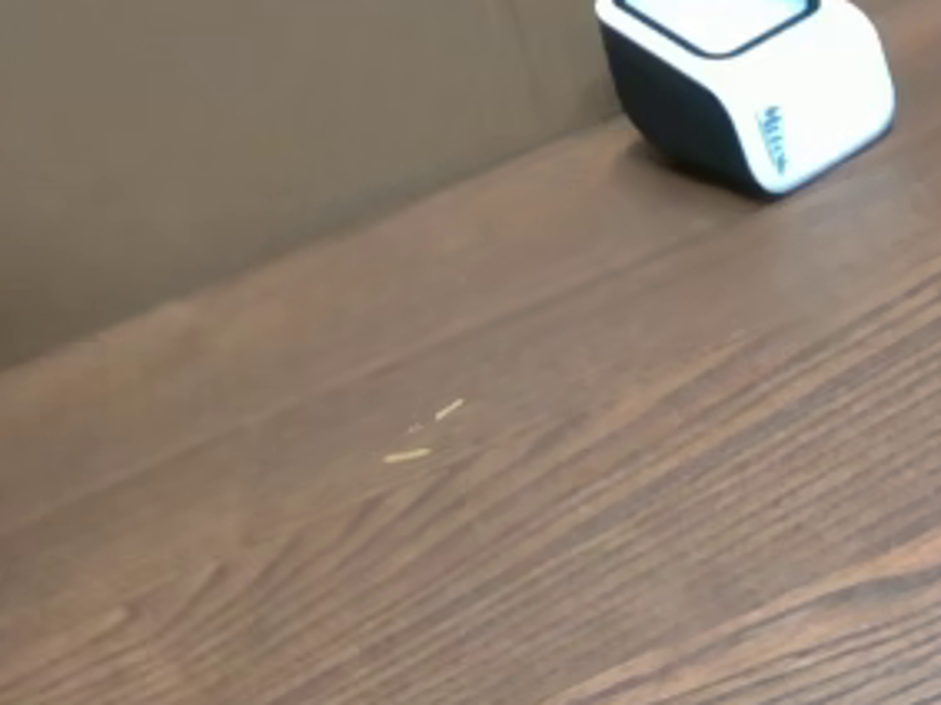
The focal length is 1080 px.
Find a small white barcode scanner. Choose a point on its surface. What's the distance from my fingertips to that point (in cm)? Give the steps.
Where the fingertips would meet: at (461, 688), depth ≈ 9.5 cm
Small white barcode scanner: at (743, 51), depth ≈ 48.5 cm
Forward = object depth - fingertip depth = 48.5 - 9.5 = 39.0 cm
Right of the fingertips ≈ 12.3 cm
Down from the fingertips ≈ -14.8 cm
Distance = sqrt(forward^2 + right^2 + down^2) = sqrt(39.0^2 + 12.3^2 + (-14.8)^2) = 43.5 cm
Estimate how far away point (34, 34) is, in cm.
56.5
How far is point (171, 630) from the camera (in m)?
0.382
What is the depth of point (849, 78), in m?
0.491
